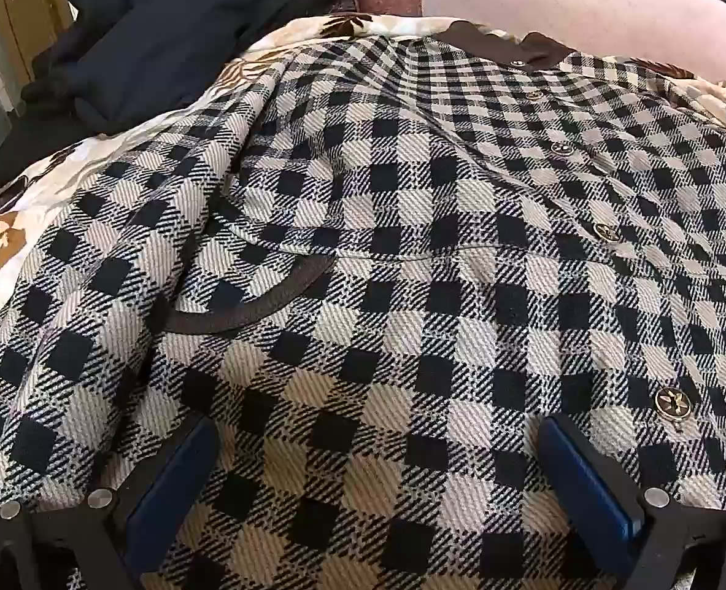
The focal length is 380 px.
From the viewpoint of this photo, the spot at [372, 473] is 9.8cm away.
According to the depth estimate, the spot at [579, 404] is 9.9cm from the camera.
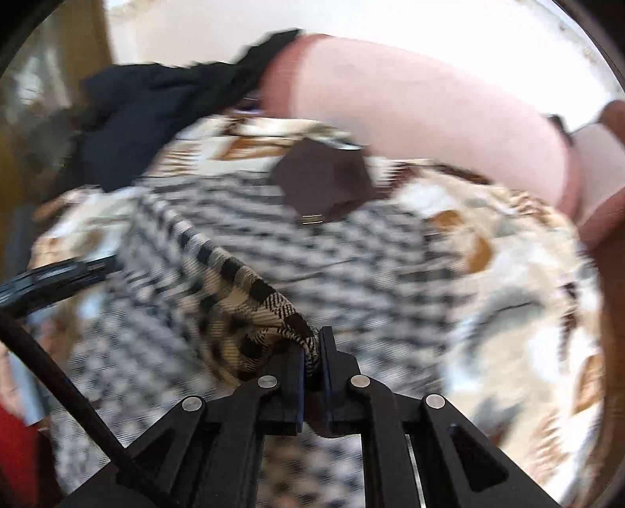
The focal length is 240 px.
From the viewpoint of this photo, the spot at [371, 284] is 24.6cm away.
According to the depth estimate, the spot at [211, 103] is 41.0cm from the camera.
